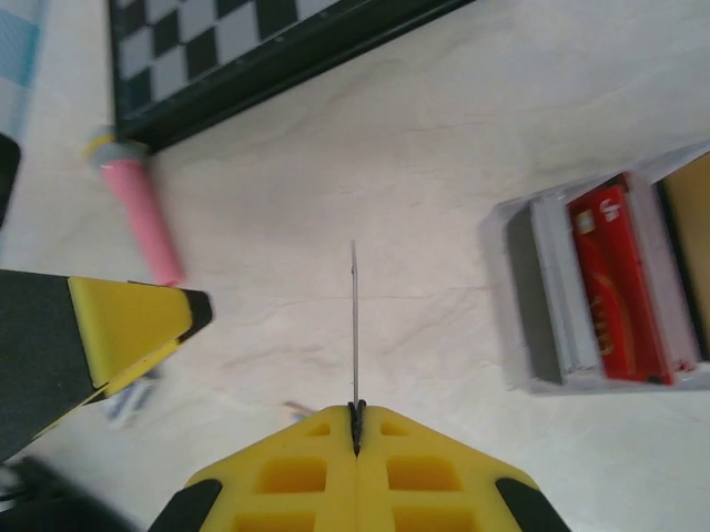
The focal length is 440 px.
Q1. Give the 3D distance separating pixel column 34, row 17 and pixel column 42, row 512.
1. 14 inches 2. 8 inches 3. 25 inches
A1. 3.

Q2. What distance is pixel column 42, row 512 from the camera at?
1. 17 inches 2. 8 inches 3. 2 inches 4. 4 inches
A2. 1.

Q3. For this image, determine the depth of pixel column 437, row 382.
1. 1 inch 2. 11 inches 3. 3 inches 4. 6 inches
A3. 2.

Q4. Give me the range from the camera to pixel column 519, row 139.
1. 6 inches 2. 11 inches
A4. 2.

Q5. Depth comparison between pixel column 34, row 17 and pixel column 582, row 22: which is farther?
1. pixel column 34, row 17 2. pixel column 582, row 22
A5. 1.

